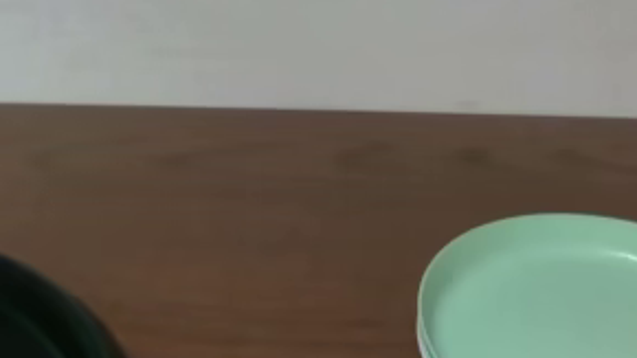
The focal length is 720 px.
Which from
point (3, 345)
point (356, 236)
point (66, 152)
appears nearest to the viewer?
point (3, 345)

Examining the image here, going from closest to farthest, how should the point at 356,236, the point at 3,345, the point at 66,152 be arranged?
the point at 3,345
the point at 356,236
the point at 66,152

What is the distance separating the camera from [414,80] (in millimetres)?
613

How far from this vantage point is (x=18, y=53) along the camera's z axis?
598mm

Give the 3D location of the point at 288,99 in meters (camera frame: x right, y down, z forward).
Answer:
(-0.027, -0.068, 0.624)

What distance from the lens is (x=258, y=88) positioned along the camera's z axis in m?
0.618

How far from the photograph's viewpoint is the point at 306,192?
50.0 cm

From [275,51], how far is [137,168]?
6.26 inches

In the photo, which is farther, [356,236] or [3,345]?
[356,236]

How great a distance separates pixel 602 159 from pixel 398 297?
24.4cm

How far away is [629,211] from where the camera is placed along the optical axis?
0.484m

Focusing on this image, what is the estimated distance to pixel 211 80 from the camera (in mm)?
615

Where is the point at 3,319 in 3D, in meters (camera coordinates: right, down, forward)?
(-0.168, 0.075, 0.366)

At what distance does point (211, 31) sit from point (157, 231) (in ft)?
0.697

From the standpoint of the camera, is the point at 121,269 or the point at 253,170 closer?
the point at 121,269

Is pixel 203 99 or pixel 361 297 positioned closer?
pixel 361 297

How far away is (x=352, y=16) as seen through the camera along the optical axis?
1.930ft

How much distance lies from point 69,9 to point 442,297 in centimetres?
40.0

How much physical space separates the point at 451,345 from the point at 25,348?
0.696 ft

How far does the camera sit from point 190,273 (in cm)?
41.2

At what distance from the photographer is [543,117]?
0.624 meters

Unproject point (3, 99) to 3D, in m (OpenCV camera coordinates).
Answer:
(-0.282, -0.071, 0.620)

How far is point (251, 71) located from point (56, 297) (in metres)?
0.300
